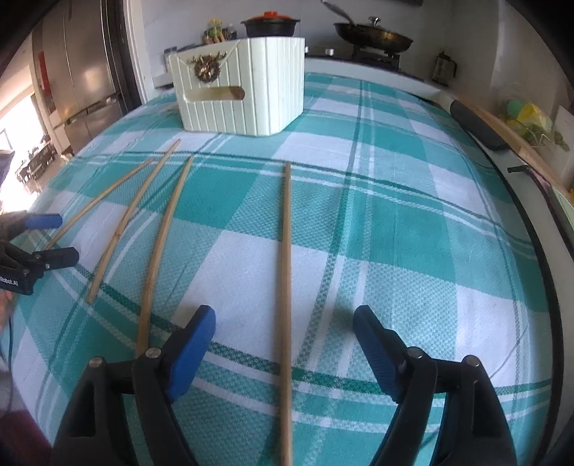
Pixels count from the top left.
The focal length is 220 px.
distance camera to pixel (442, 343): 102 mm.
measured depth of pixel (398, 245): 146 mm.
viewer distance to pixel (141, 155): 241 mm.
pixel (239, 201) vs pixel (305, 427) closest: Pixel (305, 427).
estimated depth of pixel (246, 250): 146 mm.
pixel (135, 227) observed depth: 161 mm.
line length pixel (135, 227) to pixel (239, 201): 96 mm.
